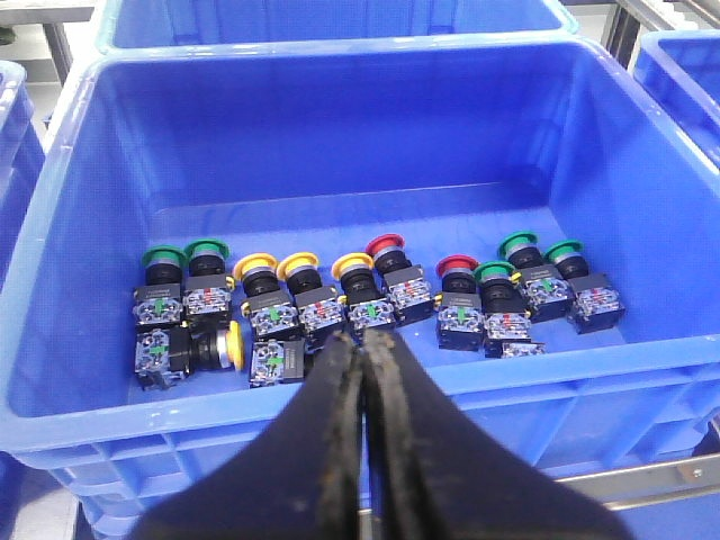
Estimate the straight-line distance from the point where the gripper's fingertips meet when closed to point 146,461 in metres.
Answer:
0.196

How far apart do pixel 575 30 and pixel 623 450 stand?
0.356m

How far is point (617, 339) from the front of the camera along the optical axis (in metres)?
0.461

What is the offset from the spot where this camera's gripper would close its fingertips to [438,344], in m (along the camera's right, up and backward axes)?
(0.064, -0.047, -0.337)

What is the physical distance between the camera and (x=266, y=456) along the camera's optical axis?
0.225ft

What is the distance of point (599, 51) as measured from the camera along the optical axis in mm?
479

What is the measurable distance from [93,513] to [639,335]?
1.313 ft

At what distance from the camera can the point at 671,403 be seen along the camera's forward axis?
30.5 centimetres

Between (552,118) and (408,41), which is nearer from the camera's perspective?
(408,41)

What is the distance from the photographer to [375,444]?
0.332 ft

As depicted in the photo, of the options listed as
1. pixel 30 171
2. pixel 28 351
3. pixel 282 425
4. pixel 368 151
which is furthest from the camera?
pixel 368 151

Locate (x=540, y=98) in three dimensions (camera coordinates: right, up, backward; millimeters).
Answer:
(169, 140, -524)

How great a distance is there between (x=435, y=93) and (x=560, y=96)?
0.390ft

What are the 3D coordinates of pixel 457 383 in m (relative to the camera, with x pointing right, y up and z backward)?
(0.044, -0.063, -0.256)

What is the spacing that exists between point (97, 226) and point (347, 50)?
238mm

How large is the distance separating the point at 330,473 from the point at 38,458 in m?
0.239

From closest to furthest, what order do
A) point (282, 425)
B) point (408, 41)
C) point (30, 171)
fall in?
1. point (282, 425)
2. point (30, 171)
3. point (408, 41)

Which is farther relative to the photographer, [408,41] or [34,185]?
[408,41]

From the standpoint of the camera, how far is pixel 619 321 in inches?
18.25

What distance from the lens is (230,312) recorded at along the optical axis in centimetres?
43.8

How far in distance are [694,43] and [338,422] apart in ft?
1.833

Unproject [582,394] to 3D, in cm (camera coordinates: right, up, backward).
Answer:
(11.0, -7.4, -27.9)

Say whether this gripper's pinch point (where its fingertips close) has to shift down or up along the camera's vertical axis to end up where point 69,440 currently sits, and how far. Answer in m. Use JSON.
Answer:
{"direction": "down", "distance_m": 0.046}

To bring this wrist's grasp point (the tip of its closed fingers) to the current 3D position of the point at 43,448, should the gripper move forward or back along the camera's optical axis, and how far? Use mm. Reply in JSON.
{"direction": "forward", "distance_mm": 110}

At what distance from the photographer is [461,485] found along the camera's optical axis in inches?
2.40

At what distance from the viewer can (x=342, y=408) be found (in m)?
0.082
